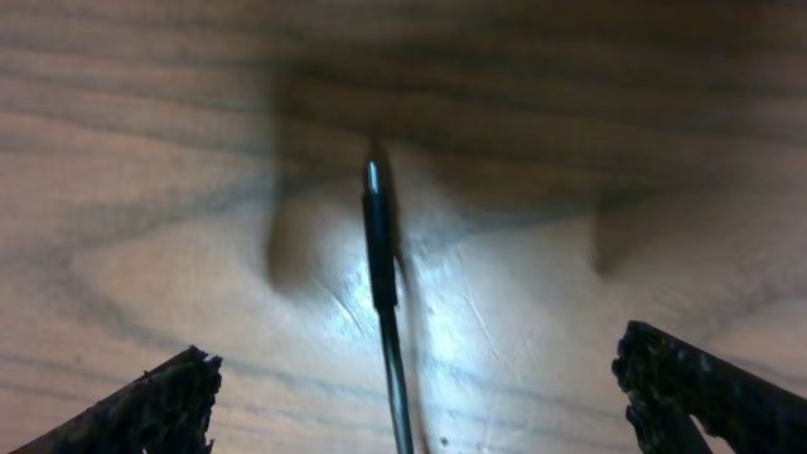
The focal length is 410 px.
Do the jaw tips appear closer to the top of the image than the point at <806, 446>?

Yes.

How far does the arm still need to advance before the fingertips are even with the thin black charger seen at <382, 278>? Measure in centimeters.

For the fingertips to be even with the thin black charger seen at <382, 278>, the arm must advance 2.5 cm.

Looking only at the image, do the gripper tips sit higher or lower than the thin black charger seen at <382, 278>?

In the image, the gripper tips appear lower than the thin black charger seen at <382, 278>.

